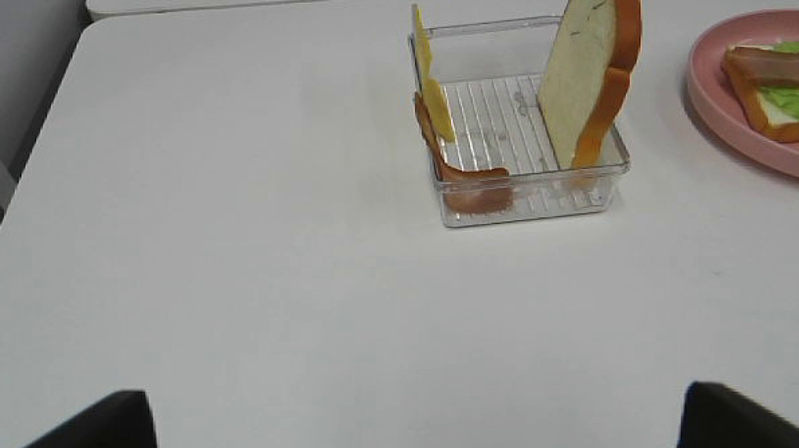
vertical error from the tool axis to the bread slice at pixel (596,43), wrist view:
4.9 cm up
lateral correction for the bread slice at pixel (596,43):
right
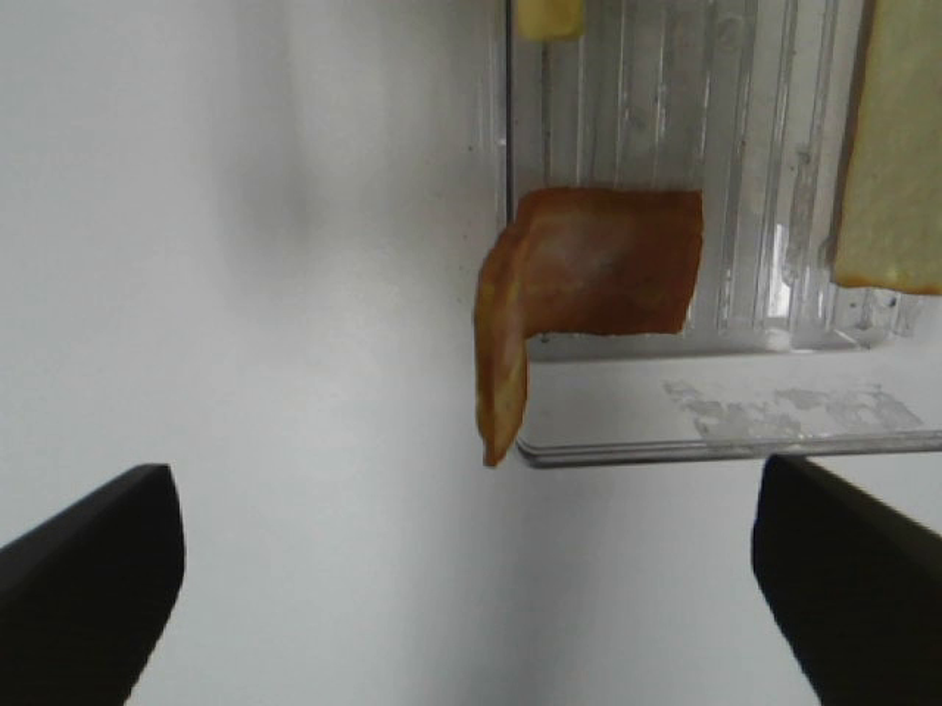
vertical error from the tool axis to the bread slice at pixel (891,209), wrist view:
3.2 cm up
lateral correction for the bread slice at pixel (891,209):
right
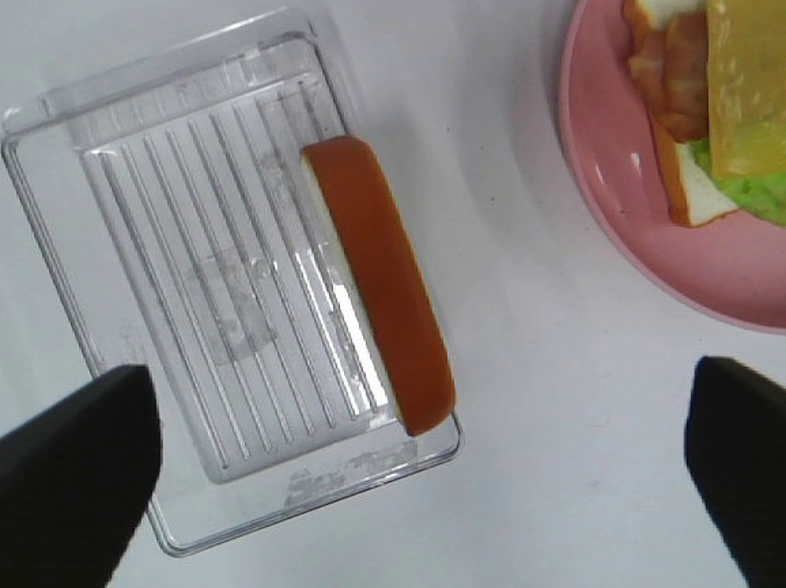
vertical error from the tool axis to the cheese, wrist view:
3.7 cm up
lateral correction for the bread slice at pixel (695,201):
right
